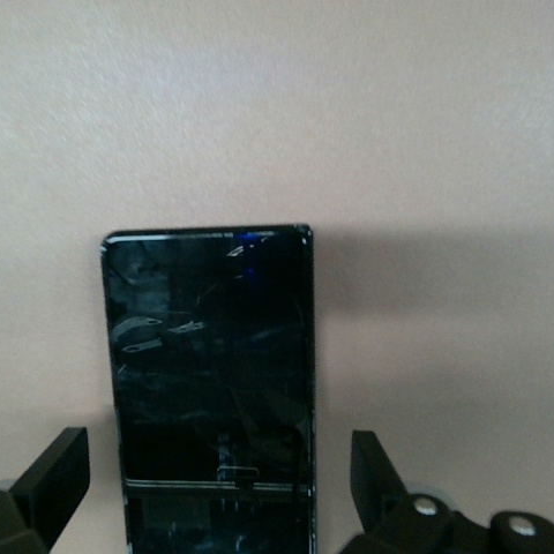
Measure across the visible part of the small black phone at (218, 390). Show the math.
True size: about 6.8 cm
Opposite edges: (113, 392), (313, 389)
Apparent size = sqrt((313 - 113)^2 + (392 - 389)^2) = 200 px
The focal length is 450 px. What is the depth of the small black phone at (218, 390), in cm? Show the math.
Depth = focal length * true size / apparent size = 450 * 6.8 / 200 = 15.3 cm
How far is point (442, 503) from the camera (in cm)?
10.5
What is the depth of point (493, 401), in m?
0.17
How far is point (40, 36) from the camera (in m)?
0.15
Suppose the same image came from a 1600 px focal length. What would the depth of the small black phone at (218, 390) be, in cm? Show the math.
Depth = focal length * true size / apparent size = 1600 * 6.8 / 200 = 54.4 cm
